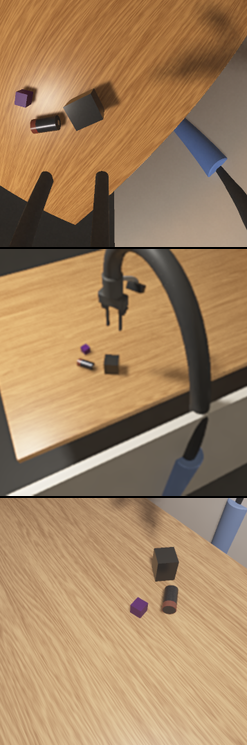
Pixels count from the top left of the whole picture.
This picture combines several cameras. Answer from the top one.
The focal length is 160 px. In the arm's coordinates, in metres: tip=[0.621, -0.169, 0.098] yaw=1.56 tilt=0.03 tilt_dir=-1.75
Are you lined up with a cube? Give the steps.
Cube: at (23, 98)
Where the gripper would land: (93, 111)
Offset right in the image ≈ -0.147 m
Offset up in the image ≈ 0.027 m
Image right, in the arm's axes = (cos(yaw), sin(yaw)) = (cos(1.56), sin(1.56)) = (0.011, 1.000)
Image up, in the arm's axes = (-sin(yaw), cos(yaw)) = (-1.000, 0.011)
Move = offset right * image right + offset up * image up = -0.147 * (0.011, 1.000) + 0.027 * (-1.000, 0.011) = (-0.029, -0.147) m
Target = tip + move = (0.621, -0.169) + (-0.029, -0.147) = (0.592, -0.316) m
Distance to move = sqrt((-0.029)^2 + (-0.147)^2) = 0.150 m
Lined up (within 0.02 m)? 0.150 >= 0.02, so no
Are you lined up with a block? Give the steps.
Block: at (84, 109)
Where the gripper would land: (93, 111)
Offset right in the image ≈ -0.016 m
Offset up in the image ≈ 0.004 m
Image right, in the arm's axes = (cos(yaw), sin(yaw)) = (cos(1.56), sin(1.56)) = (0.011, 1.000)
Image up, in the arm's axes = (-sin(yaw), cos(yaw)) = (-1.000, 0.011)
Move = offset right * image right + offset up * image up = -0.016 * (0.011, 1.000) + 0.004 * (-1.000, 0.011) = (-0.004, -0.016) m
Target = tip + move = (0.621, -0.169) + (-0.004, -0.016) = (0.617, -0.185) m
Distance to move = sqrt((-0.004)^2 + (-0.016)^2) = 0.016 m
Lined up (within 0.02 m)? 0.016 < 0.02, so yes
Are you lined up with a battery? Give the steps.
Battery: at (45, 125)
Where the gripper would land: (93, 111)
Offset right in the image ≈ -0.107 m
Offset up in the image ≈ -0.032 m
Image right, in the arm's axes = (cos(yaw), sin(yaw)) = (cos(1.56), sin(1.56)) = (0.011, 1.000)
Image up, in the arm's axes = (-sin(yaw), cos(yaw)) = (-1.000, 0.011)
Move = offset right * image right + offset up * image up = -0.107 * (0.011, 1.000) + (-0.032) * (-1.000, 0.011) = (0.031, -0.107) m
Target = tip + move = (0.621, -0.169) + (0.031, -0.107) = (0.652, -0.276) m
Distance to move = sqrt(0.031^2 + (-0.107)^2) = 0.111 m
Lined up (within 0.02 m)? 0.111 >= 0.02, so no
